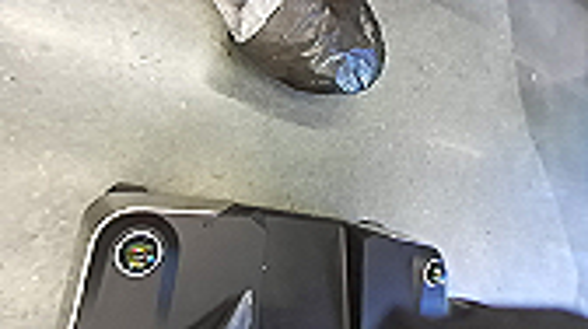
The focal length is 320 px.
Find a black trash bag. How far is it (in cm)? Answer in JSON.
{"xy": [309, 40], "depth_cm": 62.0}
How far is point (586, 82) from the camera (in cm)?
170.2
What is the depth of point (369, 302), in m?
0.562
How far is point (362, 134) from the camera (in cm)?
95.7
